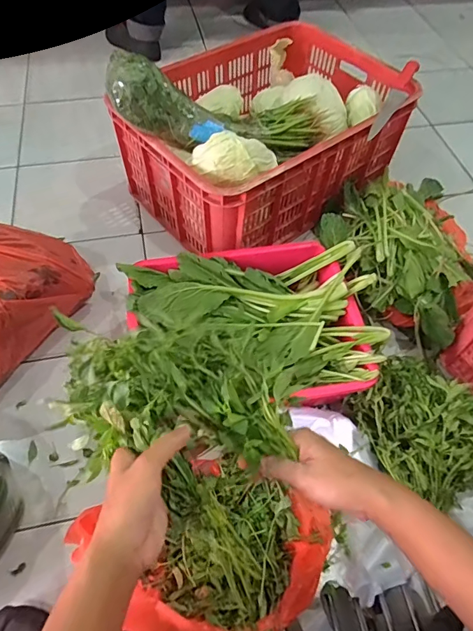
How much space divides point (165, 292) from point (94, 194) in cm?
50.2

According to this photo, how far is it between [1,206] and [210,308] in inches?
26.63

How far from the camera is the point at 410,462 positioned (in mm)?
678

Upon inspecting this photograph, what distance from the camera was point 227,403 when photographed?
0.382m

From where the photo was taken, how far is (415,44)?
5.537 ft

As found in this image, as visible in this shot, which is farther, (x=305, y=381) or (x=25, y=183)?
(x=25, y=183)

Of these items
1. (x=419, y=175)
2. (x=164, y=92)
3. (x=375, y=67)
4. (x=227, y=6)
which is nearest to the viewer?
(x=164, y=92)

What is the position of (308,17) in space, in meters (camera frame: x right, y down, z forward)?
(0.311, -1.280, 1.855)

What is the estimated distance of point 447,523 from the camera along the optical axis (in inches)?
13.30

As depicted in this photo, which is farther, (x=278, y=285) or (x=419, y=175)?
(x=419, y=175)

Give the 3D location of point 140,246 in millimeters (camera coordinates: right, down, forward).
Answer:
(-227, -162, 1022)

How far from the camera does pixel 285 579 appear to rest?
0.624m

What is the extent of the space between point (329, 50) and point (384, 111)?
354 mm

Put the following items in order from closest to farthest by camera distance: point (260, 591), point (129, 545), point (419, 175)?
point (129, 545) < point (260, 591) < point (419, 175)

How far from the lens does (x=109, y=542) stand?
0.295 meters

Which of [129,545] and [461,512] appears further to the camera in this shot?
[461,512]

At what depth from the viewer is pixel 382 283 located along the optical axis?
879mm

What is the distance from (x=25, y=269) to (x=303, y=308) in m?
0.494

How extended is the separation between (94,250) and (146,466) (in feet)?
2.568

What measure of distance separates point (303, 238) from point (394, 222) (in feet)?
0.683

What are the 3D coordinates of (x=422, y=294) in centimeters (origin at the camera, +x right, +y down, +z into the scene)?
(36.4, -4.0, 84.4)

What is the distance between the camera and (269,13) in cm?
156.8

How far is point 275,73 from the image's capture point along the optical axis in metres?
1.185
